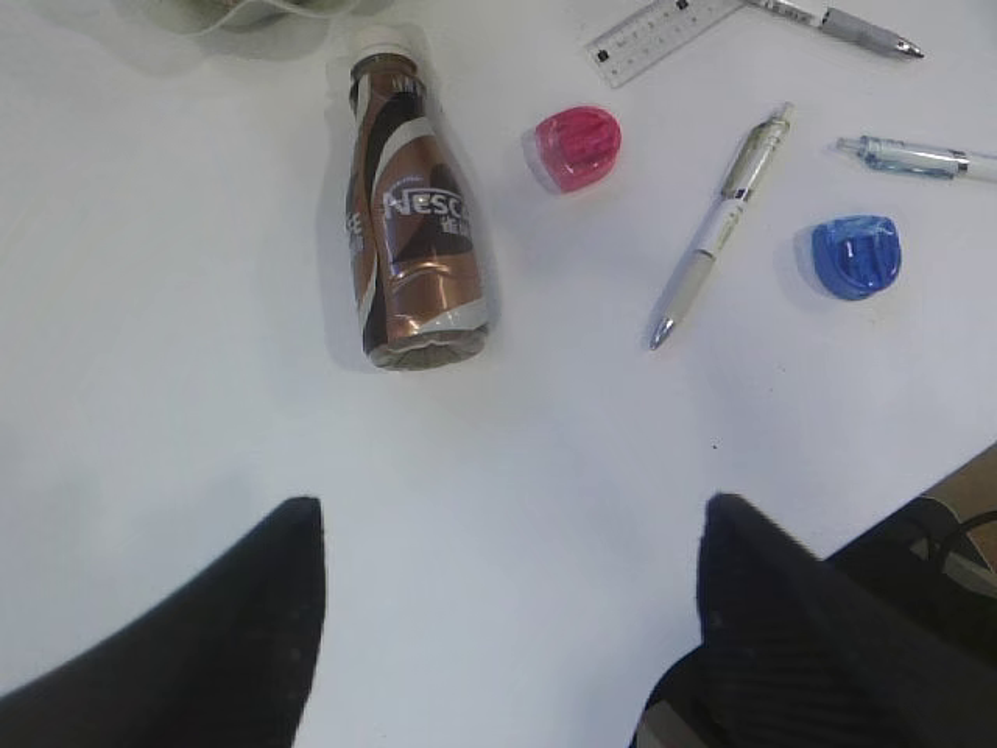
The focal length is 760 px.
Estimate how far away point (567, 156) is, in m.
0.39
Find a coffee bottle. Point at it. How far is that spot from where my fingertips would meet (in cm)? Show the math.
Where the fingertips would meet: pixel (513, 551), depth ~ 12.0 cm
Coffee bottle: pixel (416, 279), depth ~ 33.0 cm
Ahead = object depth - fingertip depth = 33.0 - 12.0 = 21.0 cm
Right of the fingertips ~ -3.8 cm
Down from the fingertips ~ -6.2 cm
Distance = sqrt(ahead**2 + right**2 + down**2) = sqrt(21.0**2 + (-3.8)**2 + (-6.2)**2) = 22.2 cm
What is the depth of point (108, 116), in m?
0.41
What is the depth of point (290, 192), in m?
0.40
